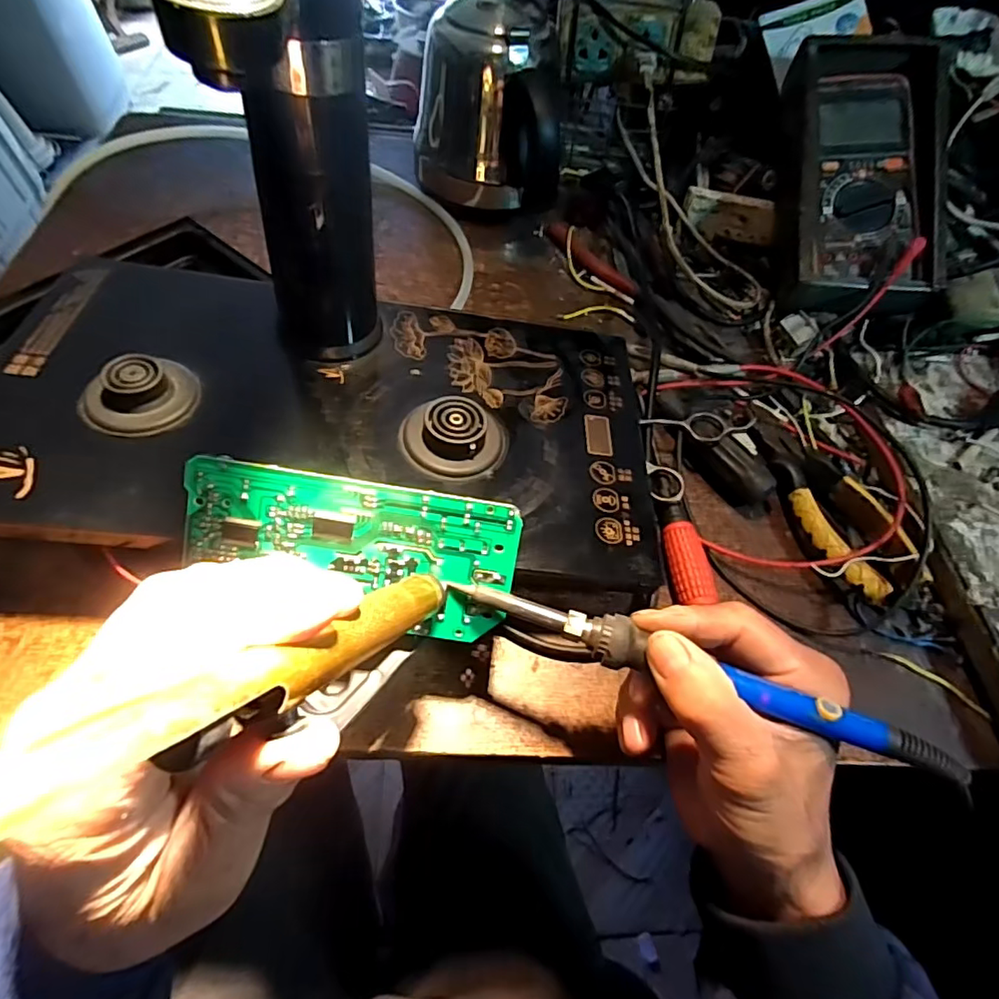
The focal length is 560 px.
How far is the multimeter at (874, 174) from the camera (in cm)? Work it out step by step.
Opposite edges: (851, 37), (845, 311)
Physical span ≈ 21.4 cm
Span in pixels = √((851 - 845)² + (311 - 37)²) = 274 px
Depth = focal length · physical span / span in pixels = 560 · 21.4 / 274 = 43.7 cm
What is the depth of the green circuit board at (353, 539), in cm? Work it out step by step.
Opposite edges: (184, 524), (513, 577)
Physical span ≈ 15.4 cm
Span in pixels = √((513 - 184)² + (577 - 524)²) = 333 px
Depth = focal length · physical span / span in pixels = 560 · 15.4 / 333 = 25.9 cm
